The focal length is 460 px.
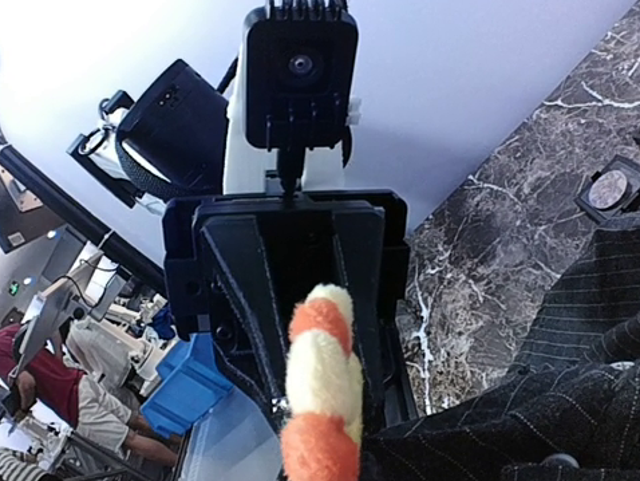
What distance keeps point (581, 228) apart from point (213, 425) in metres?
0.714

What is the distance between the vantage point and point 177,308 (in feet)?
0.600

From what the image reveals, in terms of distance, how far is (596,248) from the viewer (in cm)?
30.7

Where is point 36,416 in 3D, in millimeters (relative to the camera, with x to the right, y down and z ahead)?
(-1962, 1209, 2600)

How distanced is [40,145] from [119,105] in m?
0.381

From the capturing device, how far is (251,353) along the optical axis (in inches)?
6.38

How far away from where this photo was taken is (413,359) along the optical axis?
484mm

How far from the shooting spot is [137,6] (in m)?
0.582

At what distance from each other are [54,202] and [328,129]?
71.7cm

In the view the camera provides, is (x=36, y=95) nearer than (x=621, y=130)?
No

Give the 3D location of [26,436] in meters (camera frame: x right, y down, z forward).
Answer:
(-2.045, 1.352, 2.536)

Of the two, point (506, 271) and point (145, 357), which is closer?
point (506, 271)

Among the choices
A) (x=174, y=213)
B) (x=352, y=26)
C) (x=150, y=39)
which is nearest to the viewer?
(x=352, y=26)

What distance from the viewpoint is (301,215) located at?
0.517 ft

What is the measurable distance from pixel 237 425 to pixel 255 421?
6.0cm

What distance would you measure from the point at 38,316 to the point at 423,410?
64.4 cm

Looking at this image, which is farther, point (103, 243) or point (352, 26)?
point (103, 243)

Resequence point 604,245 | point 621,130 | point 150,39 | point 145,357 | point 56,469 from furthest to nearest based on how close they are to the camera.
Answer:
point 56,469
point 145,357
point 150,39
point 621,130
point 604,245

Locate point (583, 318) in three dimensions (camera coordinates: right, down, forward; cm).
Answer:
(20.6, 6.1, 31.6)

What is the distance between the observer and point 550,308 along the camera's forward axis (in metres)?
0.352

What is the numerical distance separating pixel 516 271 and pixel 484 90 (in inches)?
12.47

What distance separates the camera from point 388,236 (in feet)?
0.655

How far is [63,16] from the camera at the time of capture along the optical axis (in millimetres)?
583
